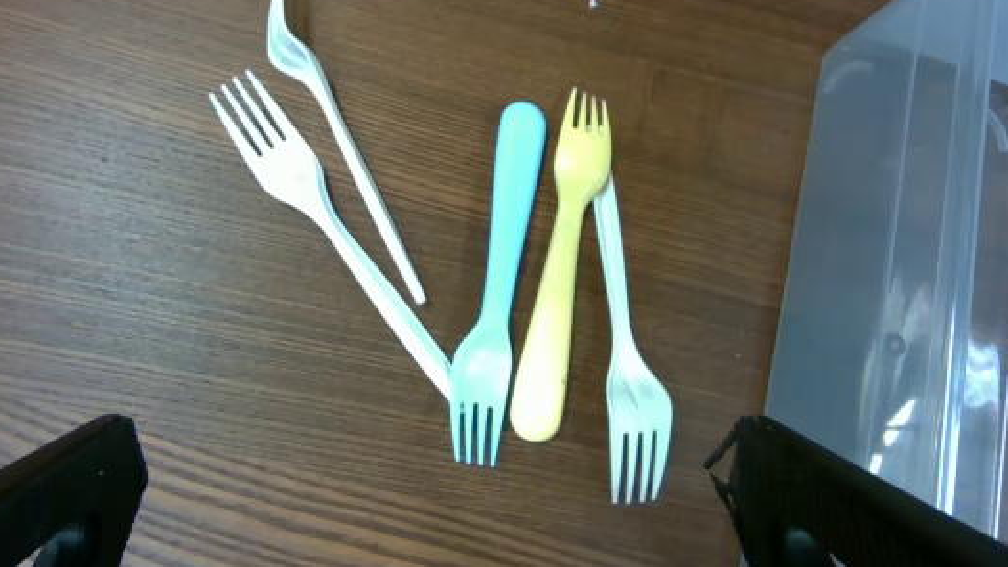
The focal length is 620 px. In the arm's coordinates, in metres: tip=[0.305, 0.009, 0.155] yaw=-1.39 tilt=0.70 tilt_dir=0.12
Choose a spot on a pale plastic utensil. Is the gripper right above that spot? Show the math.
Pale plastic utensil: pixel (483, 355)
Where the gripper would land: (413, 403)
Offset right in the image ≈ 0.029 m
Offset up in the image ≈ 0.020 m
Image right, in the arm's axes = (cos(yaw), sin(yaw)) = (cos(-1.39), sin(-1.39)) = (0.180, -0.984)
Image up, in the arm's axes = (-sin(yaw), cos(yaw)) = (0.984, 0.180)
Move = offset right × image right + offset up × image up = 0.029 × (0.180, -0.984) + 0.020 × (0.984, 0.180) = (0.025, -0.025) m
New position = tip + move = (0.305, 0.009) + (0.025, -0.025) = (0.330, -0.016) m
Distance to move = √(0.025² + (-0.025)²) = 0.035 m
Lined up (within 0.02 m)? 0.035 ≥ 0.02, so no
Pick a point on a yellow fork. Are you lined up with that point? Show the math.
Yellow fork: pixel (581, 156)
Where the gripper would land: (413, 403)
Offset right in the image ≈ 0.074 m
Offset up in the image ≈ 0.109 m
Image right, in the arm's axes = (cos(yaw), sin(yaw)) = (cos(-1.39), sin(-1.39)) = (0.180, -0.984)
Image up, in the arm's axes = (-sin(yaw), cos(yaw)) = (0.984, 0.180)
Move = offset right × image right + offset up × image up = 0.074 × (0.180, -0.984) + 0.109 × (0.984, 0.180) = (0.121, -0.053) m
New position = tip + move = (0.305, 0.009) + (0.121, -0.053) = (0.426, -0.044) m
Distance to move = √(0.121² + (-0.053)²) = 0.132 m
Lined up (within 0.02 m)? 0.132 ≥ 0.02, so no
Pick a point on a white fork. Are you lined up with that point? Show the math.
White fork: pixel (641, 407)
Where the gripper would land: (413, 403)
Offset right in the image ≈ 0.096 m
Offset up in the image ≈ -0.001 m
Image right, in the arm's axes = (cos(yaw), sin(yaw)) = (cos(-1.39), sin(-1.39)) = (0.180, -0.984)
Image up, in the arm's axes = (-sin(yaw), cos(yaw)) = (0.984, 0.180)
Move = offset right × image right + offset up × image up = 0.096 × (0.180, -0.984) + (-0.001) × (0.984, 0.180) = (0.016, -0.095) m
New position = tip + move = (0.305, 0.009) + (0.016, -0.095) = (0.321, -0.086) m
Distance to move = √(0.016² + (-0.095)²) = 0.096 m
Lined up (within 0.02 m)? 0.096 ≥ 0.02, so no
